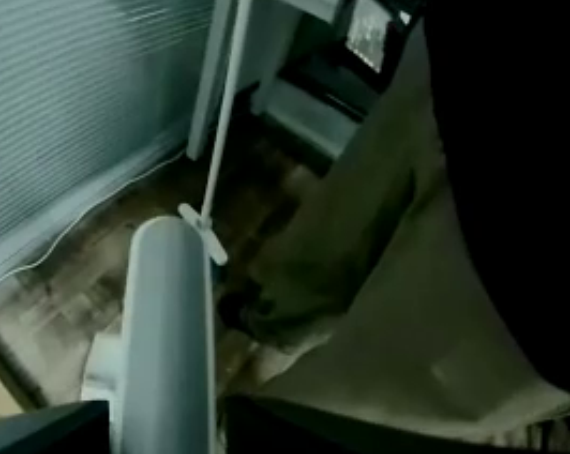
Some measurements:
How do pixel (95, 189) and pixel (20, 337) compare, which is closer to the camera?
That would be pixel (20, 337).
Pixel (230, 221) is it farther from camera than pixel (264, 170)? Yes or no?
No.
Tell me the depth offset from pixel (24, 26) to pixel (241, 253).
Approximately 67.0 cm.
Find the depth of pixel (307, 48).
It's roughly 162.5 cm from the lens.
Kindly provide the distance between pixel (230, 221) and pixel (20, 337).
The distance is about 78.1 cm.
